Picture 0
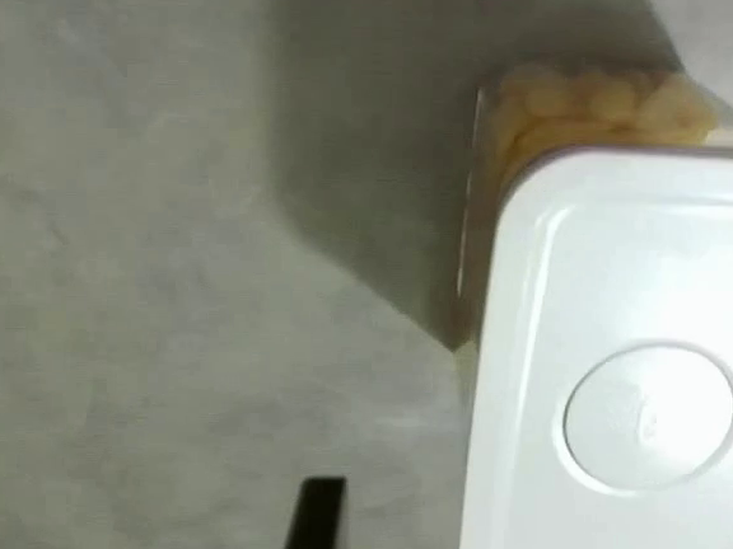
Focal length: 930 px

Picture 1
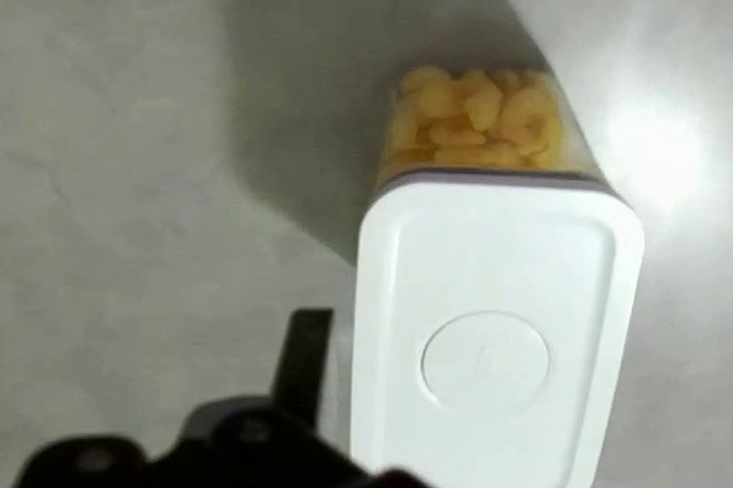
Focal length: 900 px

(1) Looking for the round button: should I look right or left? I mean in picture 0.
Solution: right
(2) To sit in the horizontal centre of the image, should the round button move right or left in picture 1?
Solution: left
